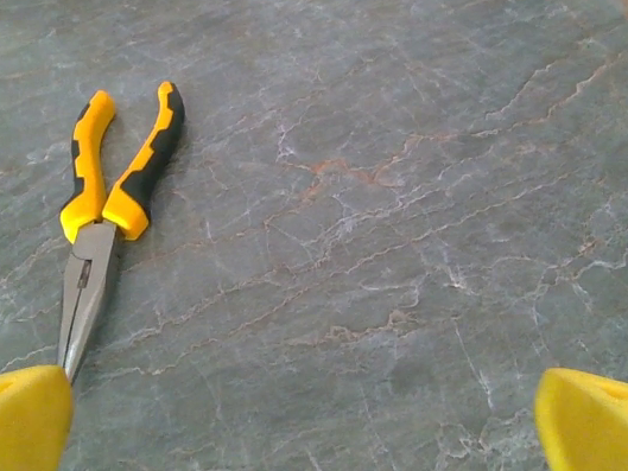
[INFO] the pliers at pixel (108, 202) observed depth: 19.4 cm
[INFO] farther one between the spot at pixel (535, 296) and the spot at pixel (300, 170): the spot at pixel (300, 170)
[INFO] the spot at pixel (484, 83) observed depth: 25.3 cm
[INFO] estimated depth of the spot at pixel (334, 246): 19.7 cm
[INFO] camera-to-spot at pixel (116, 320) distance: 18.1 cm
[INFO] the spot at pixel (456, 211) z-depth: 20.4 cm
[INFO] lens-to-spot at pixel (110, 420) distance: 16.0 cm
